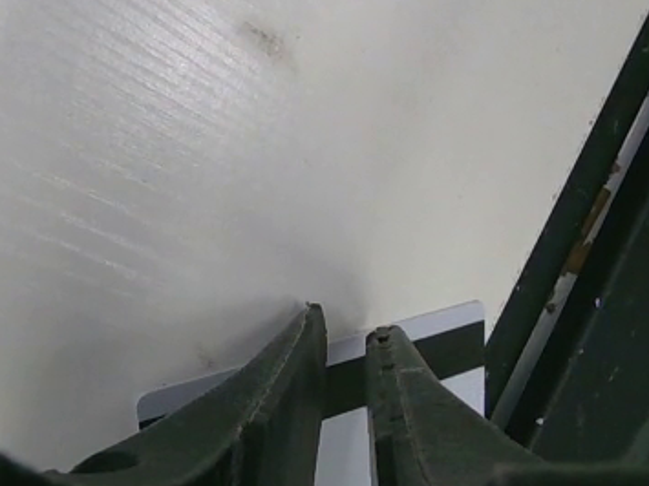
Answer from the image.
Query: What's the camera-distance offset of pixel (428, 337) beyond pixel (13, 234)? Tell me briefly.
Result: Behind pixel (13, 234), at a greater camera distance, sits pixel (428, 337), by 47 millimeters.
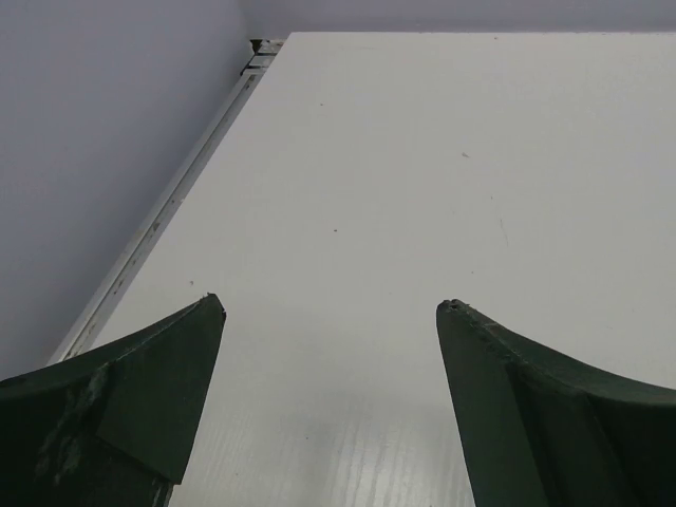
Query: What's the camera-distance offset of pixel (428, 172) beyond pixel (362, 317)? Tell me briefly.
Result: Behind pixel (362, 317), at a greater camera distance, sits pixel (428, 172), by 69 millimeters.
